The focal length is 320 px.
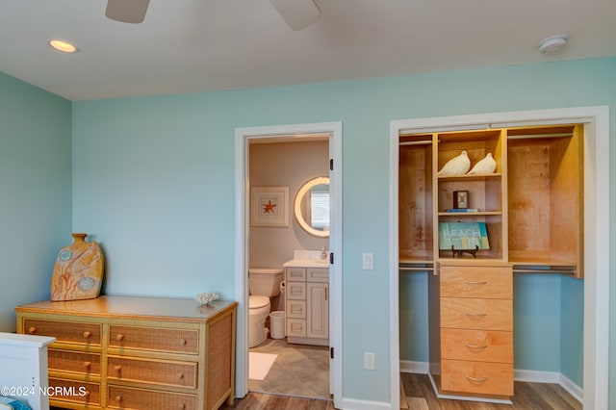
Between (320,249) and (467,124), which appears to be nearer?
(467,124)

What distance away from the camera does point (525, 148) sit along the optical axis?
269 centimetres

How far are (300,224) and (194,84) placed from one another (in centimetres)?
204

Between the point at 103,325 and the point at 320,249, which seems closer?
the point at 103,325

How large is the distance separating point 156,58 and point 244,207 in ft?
3.69

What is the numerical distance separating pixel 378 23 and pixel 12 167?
260 cm

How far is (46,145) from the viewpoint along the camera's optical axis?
2471 millimetres

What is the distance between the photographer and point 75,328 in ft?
6.95

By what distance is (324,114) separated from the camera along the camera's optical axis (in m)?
2.29

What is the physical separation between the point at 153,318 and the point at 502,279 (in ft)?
7.86

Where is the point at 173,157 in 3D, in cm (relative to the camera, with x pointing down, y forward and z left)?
(-38, 252, 107)

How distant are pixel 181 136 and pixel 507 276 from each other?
267 centimetres

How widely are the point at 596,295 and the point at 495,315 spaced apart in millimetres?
586

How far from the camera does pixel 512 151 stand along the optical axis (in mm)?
2701

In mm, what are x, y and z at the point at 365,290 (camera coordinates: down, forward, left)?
(599, 2221, -403)

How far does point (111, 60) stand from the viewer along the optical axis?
198cm

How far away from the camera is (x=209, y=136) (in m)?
2.47

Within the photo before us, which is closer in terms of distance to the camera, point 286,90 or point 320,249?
point 286,90

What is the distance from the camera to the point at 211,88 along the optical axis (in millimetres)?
2395

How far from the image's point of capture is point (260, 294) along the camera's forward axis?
376 cm

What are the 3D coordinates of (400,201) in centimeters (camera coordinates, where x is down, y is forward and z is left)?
(-3, 290, -85)
